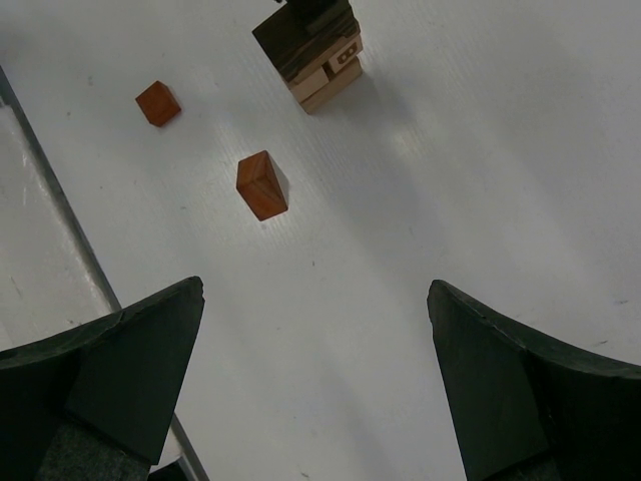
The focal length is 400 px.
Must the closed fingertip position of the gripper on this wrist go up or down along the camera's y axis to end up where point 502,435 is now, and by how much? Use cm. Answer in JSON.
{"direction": "down", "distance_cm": 2.4}

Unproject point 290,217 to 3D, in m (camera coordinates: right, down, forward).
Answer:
(-0.034, -0.019, 0.357)

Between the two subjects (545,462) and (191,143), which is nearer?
(545,462)

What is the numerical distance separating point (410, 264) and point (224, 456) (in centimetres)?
25.5

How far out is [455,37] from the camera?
1.069 ft

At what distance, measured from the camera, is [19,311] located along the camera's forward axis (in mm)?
413

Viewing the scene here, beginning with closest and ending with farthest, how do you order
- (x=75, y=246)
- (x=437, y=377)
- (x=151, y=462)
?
(x=151, y=462) < (x=437, y=377) < (x=75, y=246)

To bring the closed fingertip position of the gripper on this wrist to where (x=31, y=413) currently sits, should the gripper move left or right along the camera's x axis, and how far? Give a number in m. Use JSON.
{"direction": "left", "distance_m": 0.044}

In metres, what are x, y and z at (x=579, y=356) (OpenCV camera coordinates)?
(0.050, 0.023, 0.077)

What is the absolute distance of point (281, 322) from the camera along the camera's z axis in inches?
14.20

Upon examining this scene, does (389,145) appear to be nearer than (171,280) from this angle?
Yes

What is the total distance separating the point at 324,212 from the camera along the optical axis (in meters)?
0.351

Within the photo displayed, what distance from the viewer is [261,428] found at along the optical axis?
14.44 inches

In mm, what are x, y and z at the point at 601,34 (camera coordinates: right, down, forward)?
(214, -160, 305)

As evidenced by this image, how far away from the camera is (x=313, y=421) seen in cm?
35.7

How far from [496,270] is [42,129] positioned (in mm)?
465

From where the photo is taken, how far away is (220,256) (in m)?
0.370

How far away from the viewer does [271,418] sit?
36.5cm

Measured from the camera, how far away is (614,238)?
30.7 cm

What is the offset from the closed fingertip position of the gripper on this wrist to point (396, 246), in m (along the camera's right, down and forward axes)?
(0.063, -0.012, 0.190)

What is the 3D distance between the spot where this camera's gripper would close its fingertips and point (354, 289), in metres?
0.202

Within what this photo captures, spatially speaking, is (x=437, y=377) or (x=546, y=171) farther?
(x=437, y=377)

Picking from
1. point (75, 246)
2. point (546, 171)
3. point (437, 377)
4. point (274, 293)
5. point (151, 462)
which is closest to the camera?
point (151, 462)

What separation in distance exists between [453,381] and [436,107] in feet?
0.875

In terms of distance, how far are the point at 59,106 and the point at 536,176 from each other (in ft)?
1.511

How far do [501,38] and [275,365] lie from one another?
34.2cm

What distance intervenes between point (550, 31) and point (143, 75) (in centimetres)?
36.5
